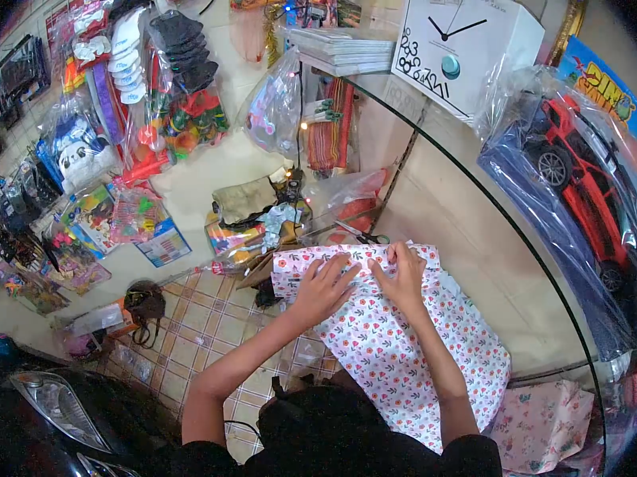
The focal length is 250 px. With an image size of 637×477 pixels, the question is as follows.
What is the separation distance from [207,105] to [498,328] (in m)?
0.995

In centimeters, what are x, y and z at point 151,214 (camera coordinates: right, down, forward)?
(-71.1, -10.0, 86.3)

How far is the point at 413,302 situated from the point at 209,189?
220.3 cm

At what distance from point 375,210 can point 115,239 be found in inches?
42.85

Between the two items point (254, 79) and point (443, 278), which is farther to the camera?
point (254, 79)

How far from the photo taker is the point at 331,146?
56.3cm

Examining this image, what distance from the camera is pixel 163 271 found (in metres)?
1.322

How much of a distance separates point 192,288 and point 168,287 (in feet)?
0.580

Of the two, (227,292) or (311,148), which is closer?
(311,148)

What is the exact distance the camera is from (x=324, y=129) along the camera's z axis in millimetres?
570

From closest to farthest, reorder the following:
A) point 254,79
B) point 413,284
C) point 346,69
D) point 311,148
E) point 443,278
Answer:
point 346,69
point 413,284
point 443,278
point 311,148
point 254,79

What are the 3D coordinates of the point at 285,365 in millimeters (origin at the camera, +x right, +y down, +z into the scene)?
(-191, 740, 1274)

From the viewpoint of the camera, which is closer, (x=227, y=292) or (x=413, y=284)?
(x=413, y=284)

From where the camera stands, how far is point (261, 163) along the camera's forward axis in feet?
3.752

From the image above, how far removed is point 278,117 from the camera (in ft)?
2.025

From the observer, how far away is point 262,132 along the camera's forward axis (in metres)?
0.673

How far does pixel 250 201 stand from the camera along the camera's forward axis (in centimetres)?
109.7

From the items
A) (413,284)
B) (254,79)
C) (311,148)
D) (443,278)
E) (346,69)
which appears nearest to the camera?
(346,69)

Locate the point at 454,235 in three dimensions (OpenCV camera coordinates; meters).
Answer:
(0.315, -0.006, 0.504)

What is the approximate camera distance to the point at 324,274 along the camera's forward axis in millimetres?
407

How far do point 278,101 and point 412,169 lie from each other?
1.290 feet

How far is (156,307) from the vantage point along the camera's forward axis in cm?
129.6

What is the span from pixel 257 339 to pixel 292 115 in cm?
54.9
